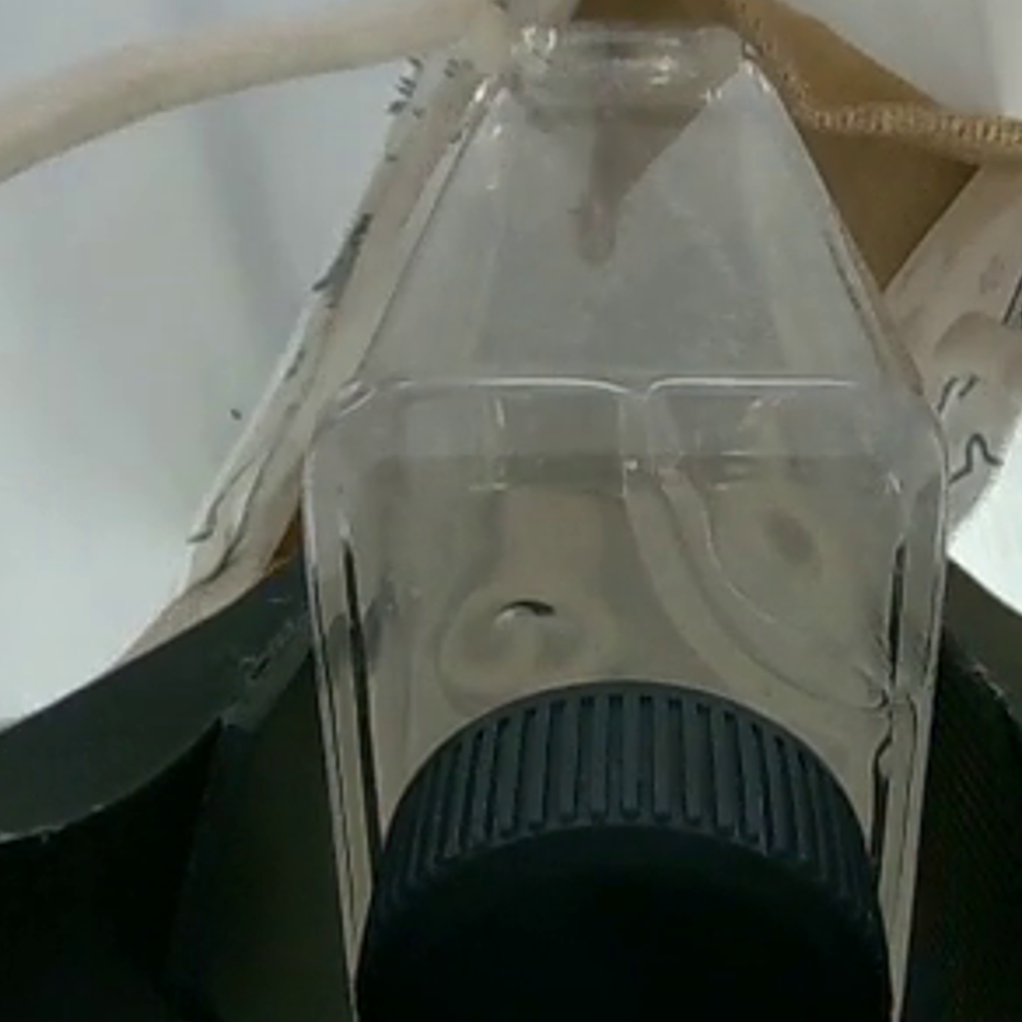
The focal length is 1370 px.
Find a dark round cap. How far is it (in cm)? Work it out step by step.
Location: (621, 981)
Endpoints: (365, 939), (883, 939)
Size in pixels = 883 - 365 = 518 px
Physical size ~ 3.2 cm
Distance from the camera = focal length * physical size / size in pixels = 1370 * 3.2 / 518 = 8.5 cm
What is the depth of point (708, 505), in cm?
10.3
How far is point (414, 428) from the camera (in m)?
0.107
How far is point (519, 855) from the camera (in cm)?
8.3
